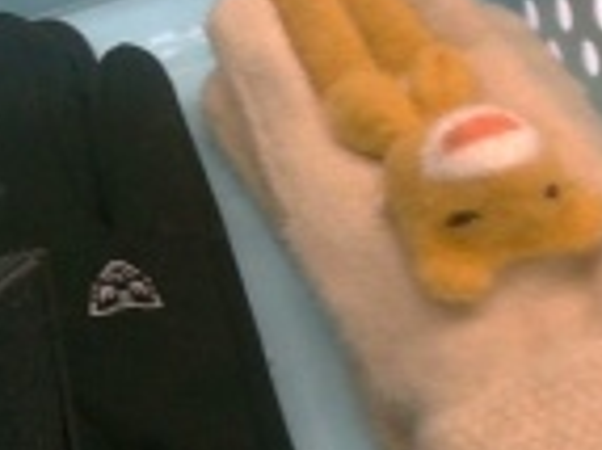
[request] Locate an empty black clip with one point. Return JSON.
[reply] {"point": null}
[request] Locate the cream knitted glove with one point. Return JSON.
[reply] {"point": [553, 376]}
